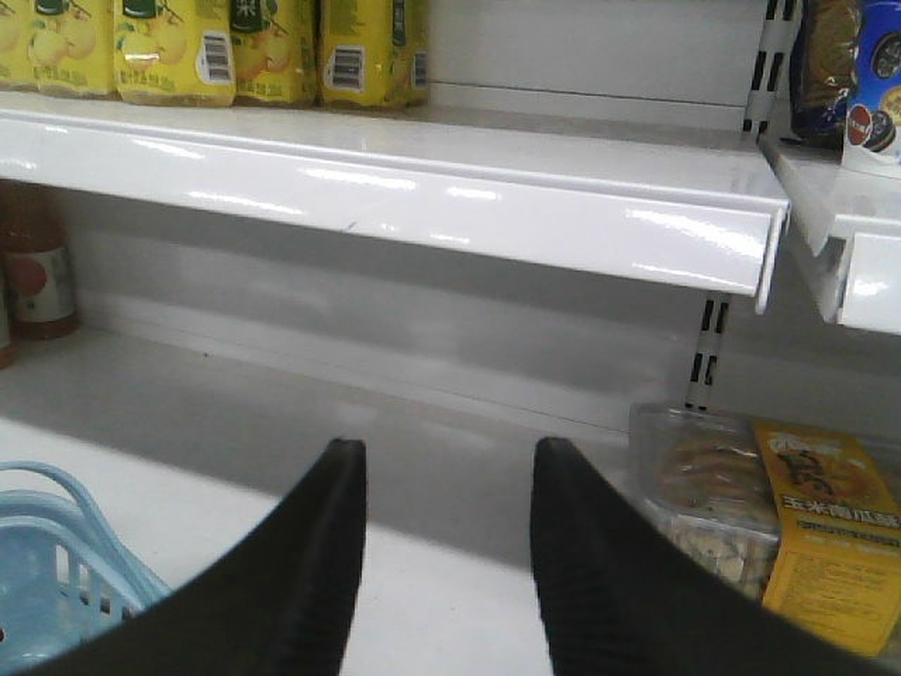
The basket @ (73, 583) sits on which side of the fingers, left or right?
left

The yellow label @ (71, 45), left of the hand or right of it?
left

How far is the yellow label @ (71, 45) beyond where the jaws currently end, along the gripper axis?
0.351 meters

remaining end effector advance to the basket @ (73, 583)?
0.194 meters

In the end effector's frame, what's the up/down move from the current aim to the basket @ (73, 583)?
0.193 meters down

